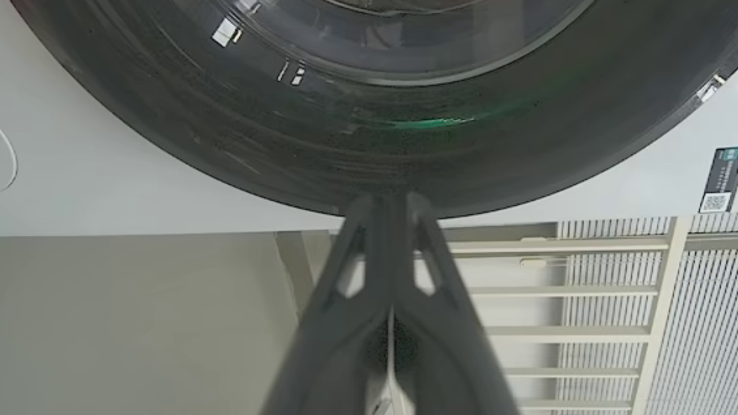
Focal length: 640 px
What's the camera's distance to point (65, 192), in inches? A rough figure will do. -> 20
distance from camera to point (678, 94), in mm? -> 361
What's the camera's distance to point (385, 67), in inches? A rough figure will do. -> 16
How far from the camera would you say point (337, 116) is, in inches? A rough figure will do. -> 16
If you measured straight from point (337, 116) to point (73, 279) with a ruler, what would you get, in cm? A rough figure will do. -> 52
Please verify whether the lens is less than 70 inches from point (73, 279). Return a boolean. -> true
